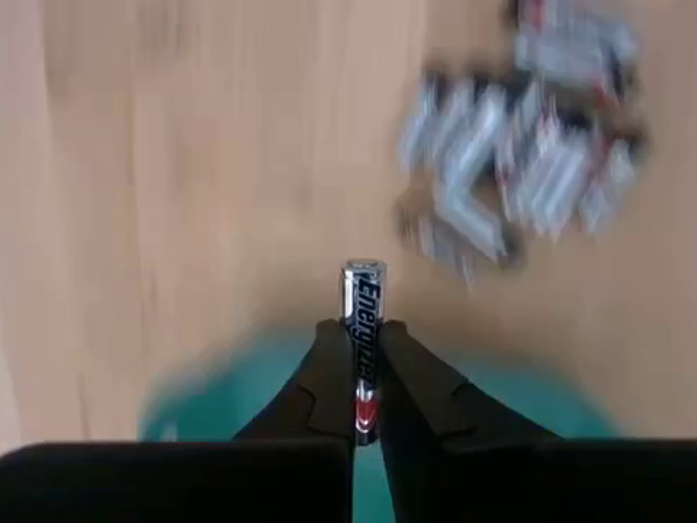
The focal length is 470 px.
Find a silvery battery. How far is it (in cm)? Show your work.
Position in the image: (362, 270)
Edges: (363, 260), (363, 443)
Apparent size = 443 - 260 = 183 px
Real size ≈ 4.0 cm
Depth = focal length * real size / apparent size = 470 * 4.0 / 183 = 10.3 cm
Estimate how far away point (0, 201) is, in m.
0.261
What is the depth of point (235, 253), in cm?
24.4
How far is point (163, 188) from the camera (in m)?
0.241
